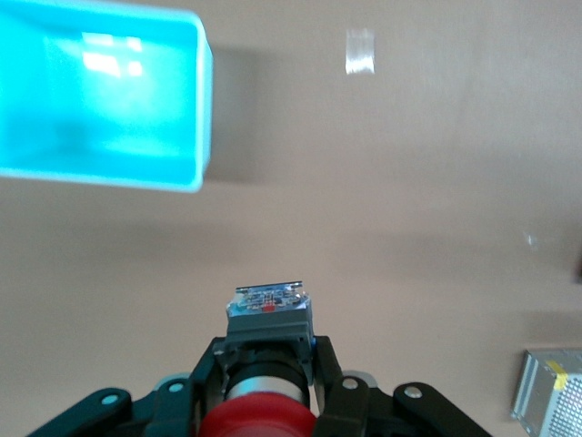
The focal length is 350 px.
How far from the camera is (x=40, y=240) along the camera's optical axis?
325mm

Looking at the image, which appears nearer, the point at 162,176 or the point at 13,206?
the point at 162,176

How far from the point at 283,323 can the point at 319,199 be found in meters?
0.197

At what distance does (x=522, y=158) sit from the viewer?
323mm

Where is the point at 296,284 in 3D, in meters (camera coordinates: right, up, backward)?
(0.001, -0.030, -0.171)

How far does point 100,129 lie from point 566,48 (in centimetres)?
39.8

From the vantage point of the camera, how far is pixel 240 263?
0.342 metres

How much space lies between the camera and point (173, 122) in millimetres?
299

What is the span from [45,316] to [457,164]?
42.6 cm

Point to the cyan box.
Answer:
(195,109)

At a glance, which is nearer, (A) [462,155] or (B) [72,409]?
(B) [72,409]

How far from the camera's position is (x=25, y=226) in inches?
12.61

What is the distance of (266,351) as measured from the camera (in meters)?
0.128

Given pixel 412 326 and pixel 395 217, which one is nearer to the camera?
pixel 395 217

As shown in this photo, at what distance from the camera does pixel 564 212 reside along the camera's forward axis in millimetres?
342

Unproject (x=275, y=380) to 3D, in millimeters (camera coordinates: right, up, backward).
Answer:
(-6, -51, -113)

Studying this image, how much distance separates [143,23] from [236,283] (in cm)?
22.9

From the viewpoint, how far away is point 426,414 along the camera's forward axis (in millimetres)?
98

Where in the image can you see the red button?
(259, 421)
